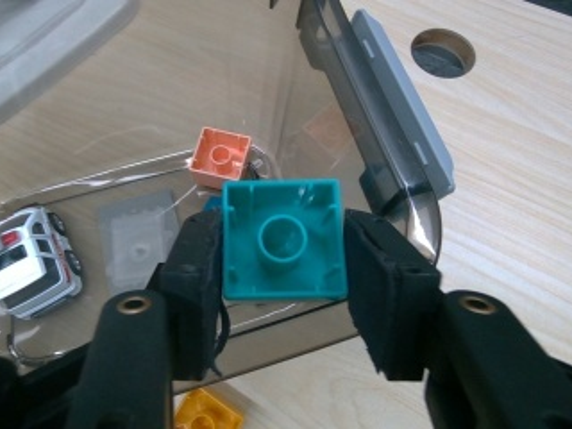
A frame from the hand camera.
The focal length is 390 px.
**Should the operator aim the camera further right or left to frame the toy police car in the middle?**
left

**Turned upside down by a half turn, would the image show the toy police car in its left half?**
no

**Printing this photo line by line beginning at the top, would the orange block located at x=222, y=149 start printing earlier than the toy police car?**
yes

